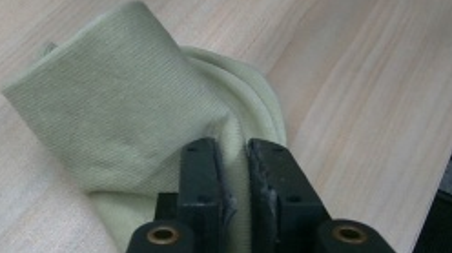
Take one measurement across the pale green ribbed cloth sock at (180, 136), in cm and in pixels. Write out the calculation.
Physical size: about 7.5 cm
Edges: (94, 201), (262, 76)
Size in pixels = sqrt((262 - 94)^2 + (201 - 76)^2) = 209 px
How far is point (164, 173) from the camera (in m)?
0.098
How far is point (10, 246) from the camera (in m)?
0.122
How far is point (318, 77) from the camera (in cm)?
15.8
